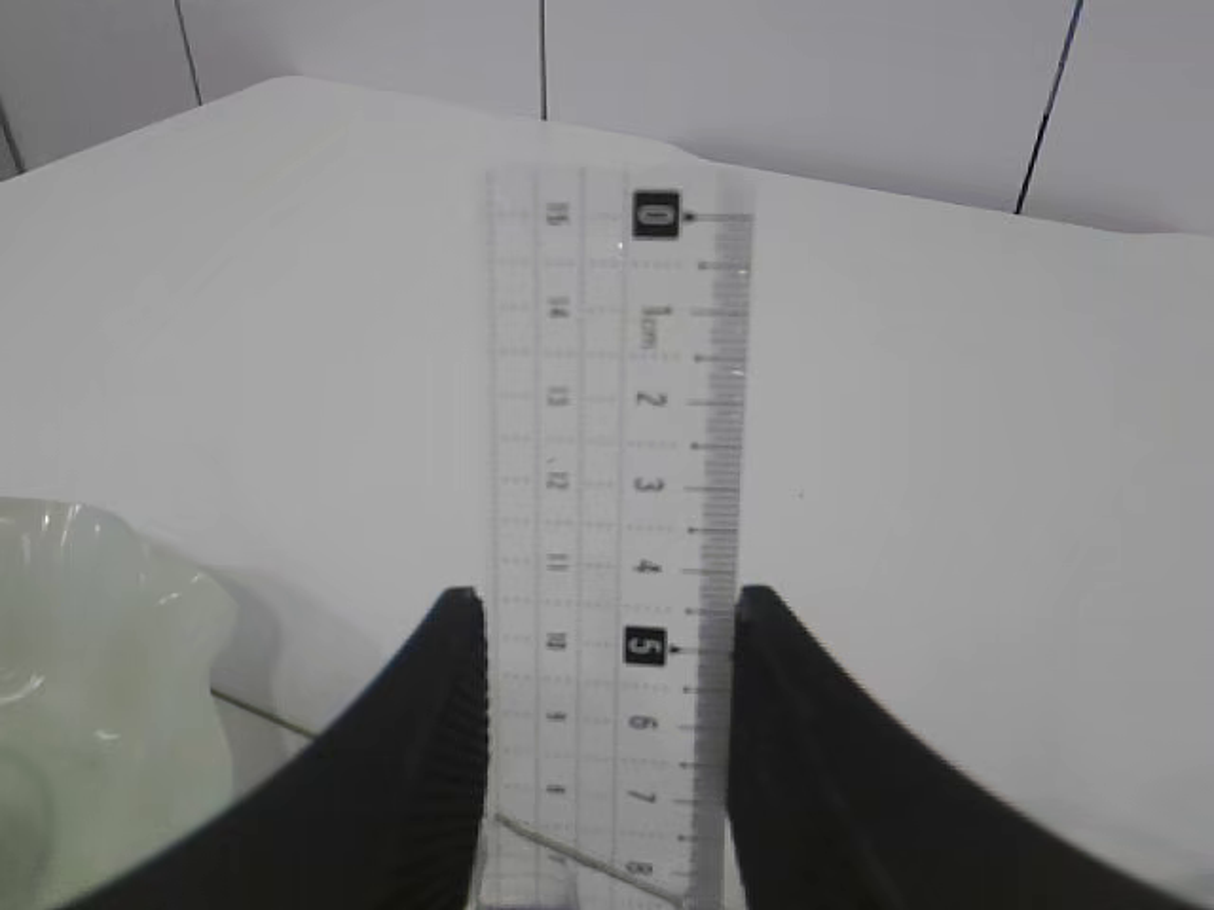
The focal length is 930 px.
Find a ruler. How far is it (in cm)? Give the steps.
Position in the image: (617, 266)
Edges: (491, 536), (736, 538)
Apparent span = sqrt((736 - 491)**2 + (538 - 536)**2) = 245 px
Actual span ~ 3.0 cm
Depth = focal length * actual span / apparent span = 930 * 3.0 / 245 = 11.4 cm
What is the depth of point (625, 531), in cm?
11.1
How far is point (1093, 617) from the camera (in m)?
0.370
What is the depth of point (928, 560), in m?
0.395
